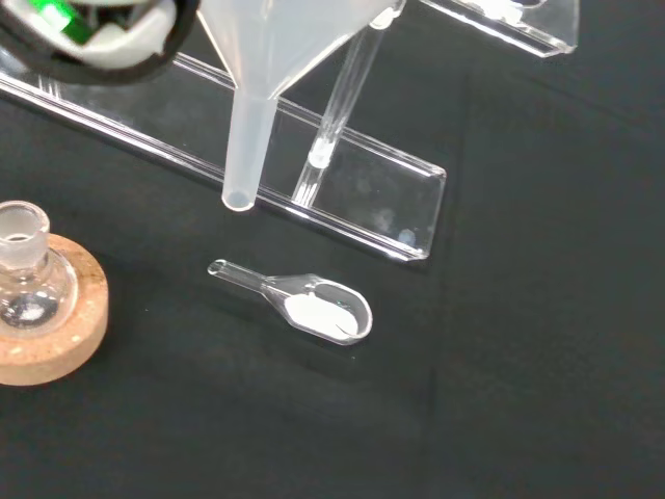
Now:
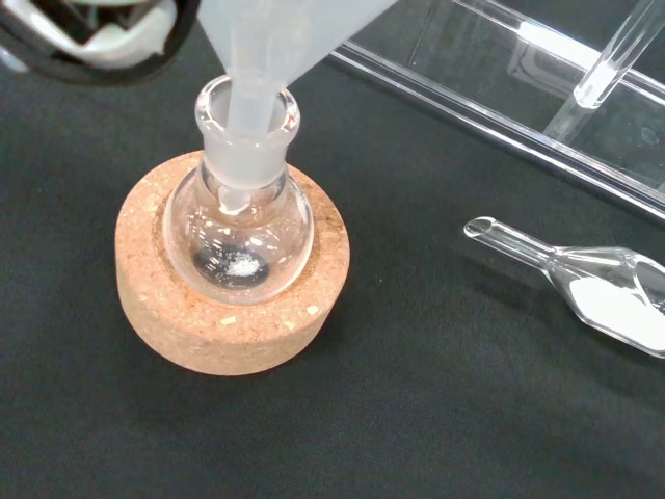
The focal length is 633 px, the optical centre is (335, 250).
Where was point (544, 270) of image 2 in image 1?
[263, 293]
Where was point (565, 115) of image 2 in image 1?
[302, 175]
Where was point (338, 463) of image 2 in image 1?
[103, 433]
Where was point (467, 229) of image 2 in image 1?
[209, 269]
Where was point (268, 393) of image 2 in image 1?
[56, 394]
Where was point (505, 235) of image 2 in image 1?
[235, 271]
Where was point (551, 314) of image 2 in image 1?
[271, 321]
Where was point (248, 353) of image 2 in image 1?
[34, 370]
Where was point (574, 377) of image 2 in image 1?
[281, 363]
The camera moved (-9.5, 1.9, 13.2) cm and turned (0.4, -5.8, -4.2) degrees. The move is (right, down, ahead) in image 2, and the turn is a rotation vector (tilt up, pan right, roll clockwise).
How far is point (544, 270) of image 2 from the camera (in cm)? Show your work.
Match in image 1: (263, 293)
Lens distortion: small
Without the rotation = (263, 293) rotated by (-0.4, 5.8, 4.2) degrees = (324, 294)
Shift in x = 324 − 544 = -220 px
Pixels from centre = 324 − 335 = -11 px
Depth = (focal length × move right − pixels from centre × move ahead) ÷ shift = (633 × (-9.5) − (-11) × 13.2) ÷ (-220) = (-6013.5 − (-145.2)) ÷ (-220) = -5868.3 ÷ (-220) = 26.7 cm
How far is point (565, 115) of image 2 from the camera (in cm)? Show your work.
Match in image 1: (302, 175)
Lens distortion: small
Without the rotation = (302, 175) rotated by (-0.4, 5.8, 4.2) degrees = (371, 180)
Shift in x = 371 − 565 = -194 px
Pixels from centre = 371 − 335 = 36 px
Depth = (focal length × move right − pixels from centre × move ahead) ÷ shift = (633 × (-9.5) − 36 × 13.2) ÷ (-194) = (-6013.5 − 475.2) ÷ (-194) = -6488.7 ÷ (-194) = 33.4 cm
